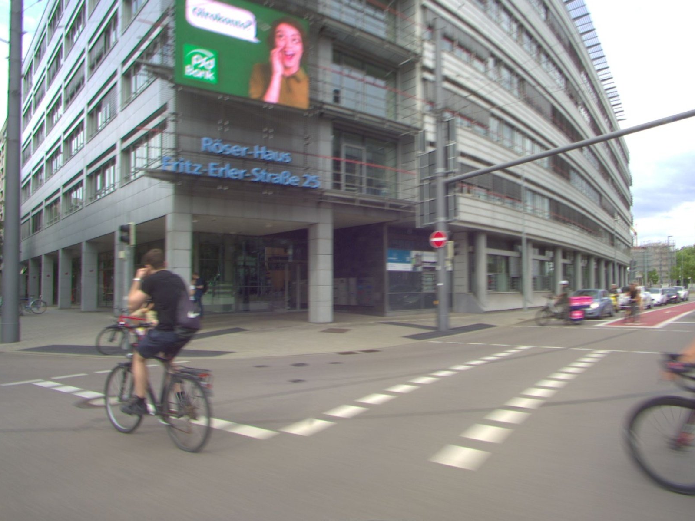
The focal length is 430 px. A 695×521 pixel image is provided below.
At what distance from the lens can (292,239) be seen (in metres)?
22.5

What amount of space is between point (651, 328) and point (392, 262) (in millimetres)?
10898

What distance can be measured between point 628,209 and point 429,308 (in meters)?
56.2

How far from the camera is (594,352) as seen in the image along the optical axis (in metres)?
10.0

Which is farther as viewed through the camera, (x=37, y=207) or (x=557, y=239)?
(x=37, y=207)

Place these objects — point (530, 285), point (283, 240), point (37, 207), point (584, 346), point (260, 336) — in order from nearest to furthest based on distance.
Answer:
point (584, 346) < point (260, 336) < point (283, 240) < point (530, 285) < point (37, 207)

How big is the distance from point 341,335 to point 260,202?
5.85 meters

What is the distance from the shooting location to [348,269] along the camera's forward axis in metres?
22.2

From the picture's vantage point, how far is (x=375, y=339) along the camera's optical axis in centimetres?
1343

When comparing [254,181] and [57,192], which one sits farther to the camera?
[57,192]

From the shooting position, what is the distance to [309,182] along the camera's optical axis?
50.8 feet

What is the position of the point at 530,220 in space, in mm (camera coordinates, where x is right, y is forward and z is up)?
(11204, 25525, 2360)

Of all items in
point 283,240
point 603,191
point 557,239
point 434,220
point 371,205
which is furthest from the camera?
point 603,191

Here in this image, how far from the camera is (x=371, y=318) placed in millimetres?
19401

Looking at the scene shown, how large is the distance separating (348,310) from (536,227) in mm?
13262

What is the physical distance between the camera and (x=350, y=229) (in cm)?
2232

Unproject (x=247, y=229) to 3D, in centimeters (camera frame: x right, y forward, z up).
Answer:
(-435, 1896, 129)

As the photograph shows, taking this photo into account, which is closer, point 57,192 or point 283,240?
point 283,240

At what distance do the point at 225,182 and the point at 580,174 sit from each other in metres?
30.8

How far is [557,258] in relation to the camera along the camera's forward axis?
30804 mm

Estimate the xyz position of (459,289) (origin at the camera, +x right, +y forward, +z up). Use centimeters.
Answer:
(610, 2286, -153)

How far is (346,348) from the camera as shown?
11868 mm

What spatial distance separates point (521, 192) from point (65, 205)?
28.6 meters
